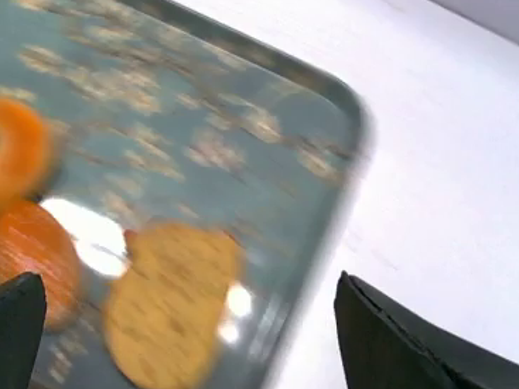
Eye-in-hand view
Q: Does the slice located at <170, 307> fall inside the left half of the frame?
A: yes
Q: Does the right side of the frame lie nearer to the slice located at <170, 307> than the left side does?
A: no
